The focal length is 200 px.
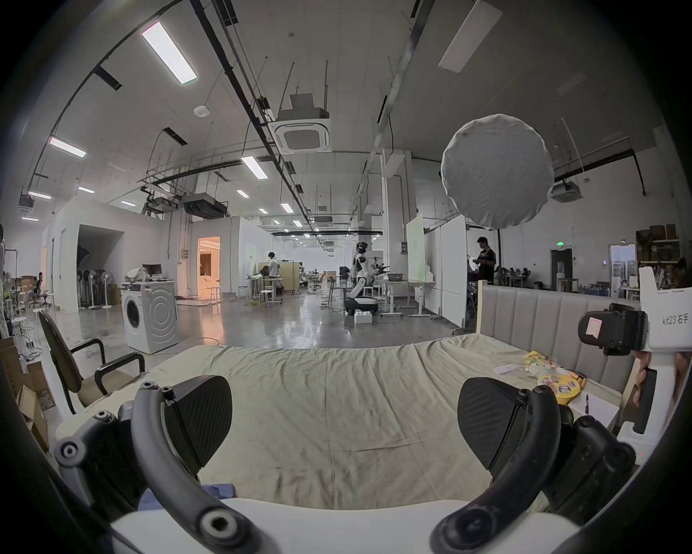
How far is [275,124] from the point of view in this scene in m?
2.542

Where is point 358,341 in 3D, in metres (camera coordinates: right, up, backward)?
(0.169, -0.885, -2.774)

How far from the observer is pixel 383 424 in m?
0.511

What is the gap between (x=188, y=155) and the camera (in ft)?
15.740

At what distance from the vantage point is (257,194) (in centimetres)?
730.5

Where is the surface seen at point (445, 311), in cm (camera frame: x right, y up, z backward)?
(179.2, -60.1, -342.0)

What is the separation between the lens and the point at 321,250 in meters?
7.464

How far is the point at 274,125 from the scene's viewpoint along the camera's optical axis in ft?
8.370

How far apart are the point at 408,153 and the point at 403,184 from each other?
1.185m

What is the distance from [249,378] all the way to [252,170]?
190.51 inches

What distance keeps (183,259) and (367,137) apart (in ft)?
24.429

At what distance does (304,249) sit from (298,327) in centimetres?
435.8

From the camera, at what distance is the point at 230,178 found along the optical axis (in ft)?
21.286

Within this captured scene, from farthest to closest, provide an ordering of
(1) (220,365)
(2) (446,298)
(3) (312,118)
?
1. (2) (446,298)
2. (3) (312,118)
3. (1) (220,365)

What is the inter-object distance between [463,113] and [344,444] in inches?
253.64

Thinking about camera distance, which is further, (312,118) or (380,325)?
(380,325)

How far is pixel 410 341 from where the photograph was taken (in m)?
2.601

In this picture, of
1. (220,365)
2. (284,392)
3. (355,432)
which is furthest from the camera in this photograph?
(220,365)

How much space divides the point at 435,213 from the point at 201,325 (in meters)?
7.649

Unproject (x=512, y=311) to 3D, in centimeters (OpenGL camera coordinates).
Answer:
(98.3, -19.6, -94.5)

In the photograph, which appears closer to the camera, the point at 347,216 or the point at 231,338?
the point at 231,338

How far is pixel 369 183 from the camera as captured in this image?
712.2 cm

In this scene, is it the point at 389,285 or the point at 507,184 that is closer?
the point at 507,184
